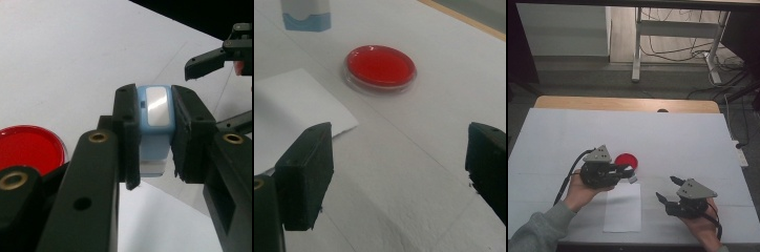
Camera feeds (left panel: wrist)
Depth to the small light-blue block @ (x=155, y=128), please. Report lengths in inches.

Estimated at 3.9 in.

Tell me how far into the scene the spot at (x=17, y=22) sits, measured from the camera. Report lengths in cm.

Maybe 34.9 cm.

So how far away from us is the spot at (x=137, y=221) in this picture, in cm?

Somewhere near 19.3 cm.

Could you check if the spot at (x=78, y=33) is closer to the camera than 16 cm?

no

